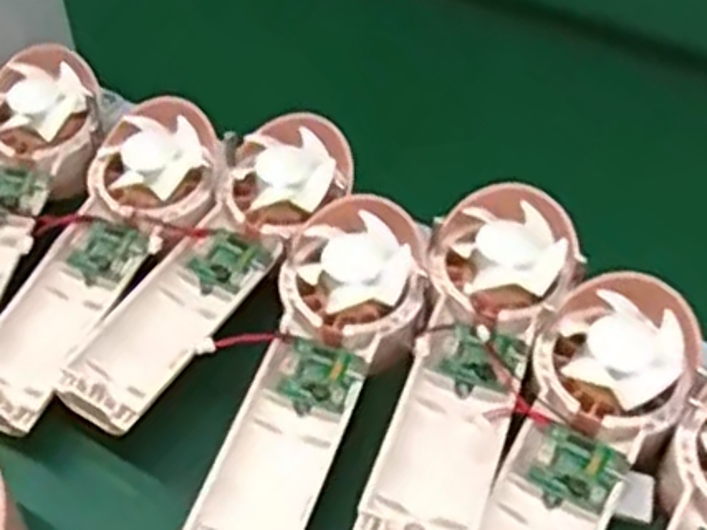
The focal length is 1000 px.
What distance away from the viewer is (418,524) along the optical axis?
359 millimetres

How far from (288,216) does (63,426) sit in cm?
14.0

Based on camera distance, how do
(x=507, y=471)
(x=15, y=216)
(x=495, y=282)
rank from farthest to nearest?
1. (x=15, y=216)
2. (x=495, y=282)
3. (x=507, y=471)

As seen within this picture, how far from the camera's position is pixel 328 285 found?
42.9 centimetres

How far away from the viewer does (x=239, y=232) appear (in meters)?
0.466

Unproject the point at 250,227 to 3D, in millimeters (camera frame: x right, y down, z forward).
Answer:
(-48, -17, 467)

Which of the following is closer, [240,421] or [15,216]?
[240,421]

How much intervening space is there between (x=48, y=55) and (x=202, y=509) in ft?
0.854

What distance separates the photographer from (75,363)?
0.411 meters

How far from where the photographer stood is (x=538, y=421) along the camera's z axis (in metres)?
0.398

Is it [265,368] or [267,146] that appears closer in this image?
[265,368]

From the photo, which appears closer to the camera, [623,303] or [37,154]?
[623,303]

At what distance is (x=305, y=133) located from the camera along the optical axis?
0.473m

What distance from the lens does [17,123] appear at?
0.493 meters

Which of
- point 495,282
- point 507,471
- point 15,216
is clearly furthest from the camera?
point 15,216

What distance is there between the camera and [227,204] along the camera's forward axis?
1.551 feet

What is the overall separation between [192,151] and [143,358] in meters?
0.108

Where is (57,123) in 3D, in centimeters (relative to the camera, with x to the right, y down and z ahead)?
(-14.9, -7.1, 49.5)

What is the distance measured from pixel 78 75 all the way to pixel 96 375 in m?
0.176

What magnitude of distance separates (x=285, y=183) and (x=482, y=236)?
3.68 inches

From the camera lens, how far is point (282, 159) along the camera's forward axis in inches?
18.47

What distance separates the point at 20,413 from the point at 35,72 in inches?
7.62

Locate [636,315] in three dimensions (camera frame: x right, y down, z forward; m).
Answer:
(0.115, 0.021, 0.417)
